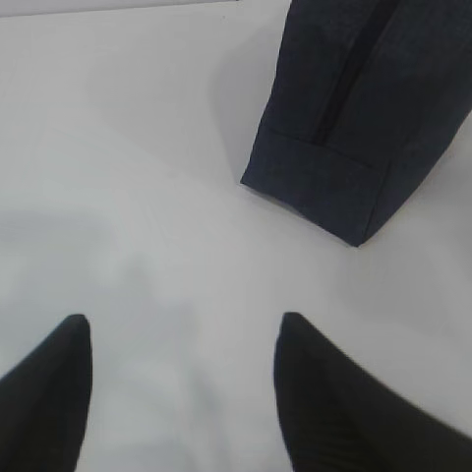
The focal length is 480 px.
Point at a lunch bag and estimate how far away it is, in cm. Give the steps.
Pixel: (359, 118)
Edge pixels: (274, 82), (456, 133)
Size in pixels = sqrt((456 - 274)^2 + (133 - 82)^2) = 189 px
Real size ≈ 10.3 cm
Depth = focal length * real size / size in pixels = 480 * 10.3 / 189 = 26.2 cm
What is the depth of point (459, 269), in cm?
33.1
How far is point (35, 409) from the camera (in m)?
0.08
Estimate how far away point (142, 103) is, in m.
0.44
